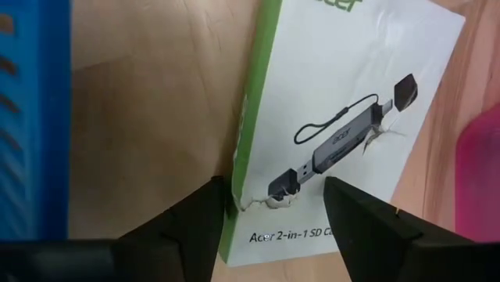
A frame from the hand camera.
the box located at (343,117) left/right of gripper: Right.
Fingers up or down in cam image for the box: Up.
